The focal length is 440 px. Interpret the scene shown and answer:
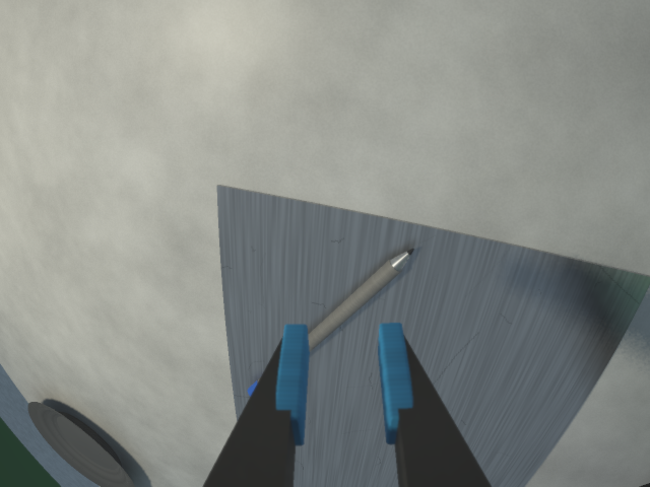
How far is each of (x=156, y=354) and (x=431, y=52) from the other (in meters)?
0.25

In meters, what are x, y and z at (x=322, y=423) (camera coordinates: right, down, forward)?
(-0.003, 0.113, 0.258)

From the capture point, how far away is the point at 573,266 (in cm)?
16.4

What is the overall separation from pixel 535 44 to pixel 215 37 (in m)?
0.13

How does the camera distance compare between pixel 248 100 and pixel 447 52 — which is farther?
pixel 248 100

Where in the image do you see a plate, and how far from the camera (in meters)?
(79, 446), 0.431 meters

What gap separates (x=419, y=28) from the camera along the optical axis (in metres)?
0.14

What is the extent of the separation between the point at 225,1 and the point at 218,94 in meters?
0.04

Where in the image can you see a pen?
[354, 301]

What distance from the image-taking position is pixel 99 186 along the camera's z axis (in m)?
0.22

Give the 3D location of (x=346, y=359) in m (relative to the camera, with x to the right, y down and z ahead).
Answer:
(0.011, 0.061, 0.225)

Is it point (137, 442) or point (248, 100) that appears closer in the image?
point (248, 100)

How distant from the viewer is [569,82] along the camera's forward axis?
0.438 feet

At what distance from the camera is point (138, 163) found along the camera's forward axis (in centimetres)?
20.8

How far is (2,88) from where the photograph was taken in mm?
216

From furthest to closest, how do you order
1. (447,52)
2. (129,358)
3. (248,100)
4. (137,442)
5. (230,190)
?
(137,442), (129,358), (230,190), (248,100), (447,52)

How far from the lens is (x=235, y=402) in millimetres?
275

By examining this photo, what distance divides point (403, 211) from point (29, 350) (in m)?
0.39

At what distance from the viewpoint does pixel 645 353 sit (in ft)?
0.56
